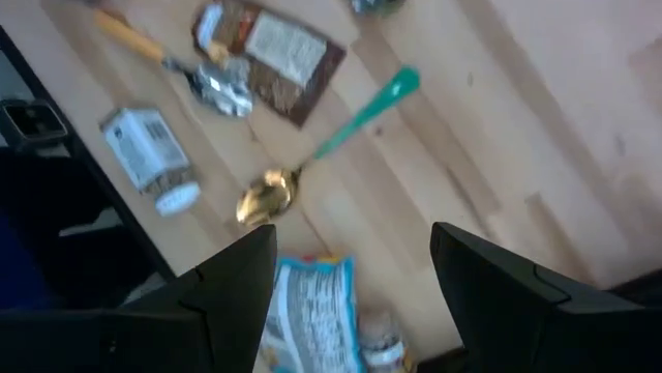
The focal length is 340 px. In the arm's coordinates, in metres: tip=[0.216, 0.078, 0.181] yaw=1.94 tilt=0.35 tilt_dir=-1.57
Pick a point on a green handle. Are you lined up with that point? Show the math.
Green handle: pixel (341, 140)
Where the gripper would land: (415, 157)
Gap right in the image ≈ -0.063 m
Gap up in the image ≈ 0.012 m
Image right, in the arm's axes = (cos(yaw), sin(yaw)) = (cos(1.94), sin(1.94)) = (-0.361, 0.933)
Image up, in the arm's axes = (-sin(yaw), cos(yaw)) = (-0.933, -0.361)
Move = gap right · image right + gap up · image up = -0.063 · (-0.361, 0.933) + 0.012 · (-0.933, -0.361) = (0.012, -0.063) m
Goal = tip + move = (0.216, 0.078) + (0.012, -0.063) = (0.228, 0.015) m
Distance to move = √(0.012² + (-0.063)²) = 0.064 m
Lined up (within 0.02 m)? 0.064 ≥ 0.02, so no
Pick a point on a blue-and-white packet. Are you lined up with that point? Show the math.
Blue-and-white packet: pixel (309, 310)
Where the gripper would land: (415, 157)
Gap right in the image ≈ -0.075 m
Gap up in the image ≈ -0.128 m
Image right, in the arm's axes = (cos(yaw), sin(yaw)) = (cos(1.94), sin(1.94)) = (-0.361, 0.933)
Image up, in the arm's axes = (-sin(yaw), cos(yaw)) = (-0.933, -0.361)
Move = gap right · image right + gap up · image up = -0.075 · (-0.361, 0.933) + (-0.128) · (-0.933, -0.361) = (0.146, -0.024) m
Goal = tip + move = (0.216, 0.078) + (0.146, -0.024) = (0.362, 0.054) m
Distance to move = √(0.146² + (-0.024)²) = 0.148 m
Lined up (within 0.02 m)? 0.148 ≥ 0.02, so no
